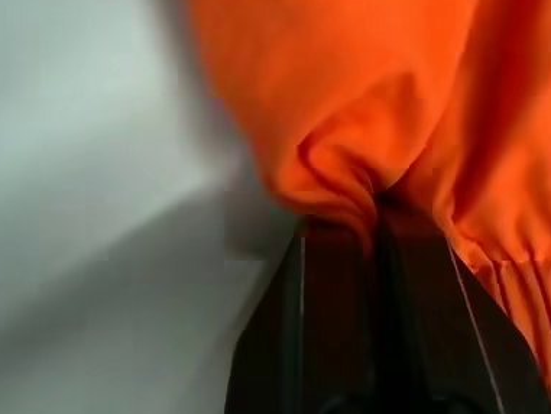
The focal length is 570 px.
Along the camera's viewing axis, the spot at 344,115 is 3.0 in out.
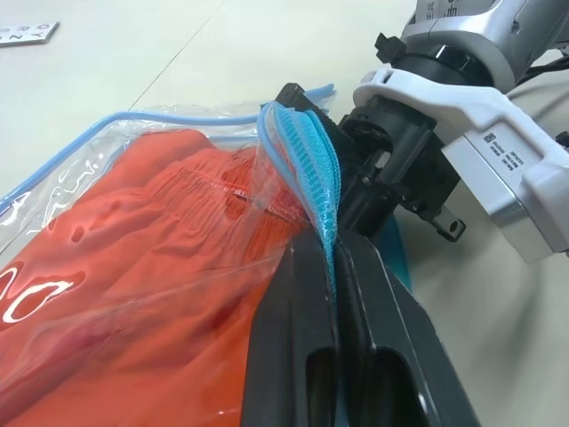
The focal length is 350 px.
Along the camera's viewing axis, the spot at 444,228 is 7.3 in out.
